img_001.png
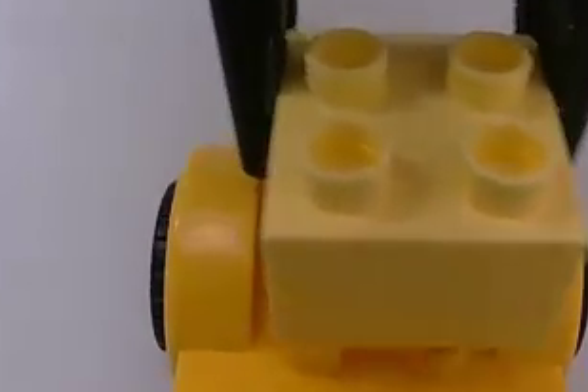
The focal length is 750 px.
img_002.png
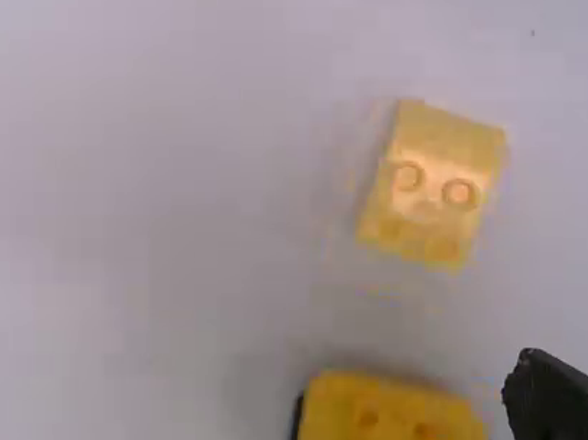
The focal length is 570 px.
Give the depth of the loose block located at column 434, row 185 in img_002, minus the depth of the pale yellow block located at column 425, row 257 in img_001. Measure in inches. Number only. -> 3
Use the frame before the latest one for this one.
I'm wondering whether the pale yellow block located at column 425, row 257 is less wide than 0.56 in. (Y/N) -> N
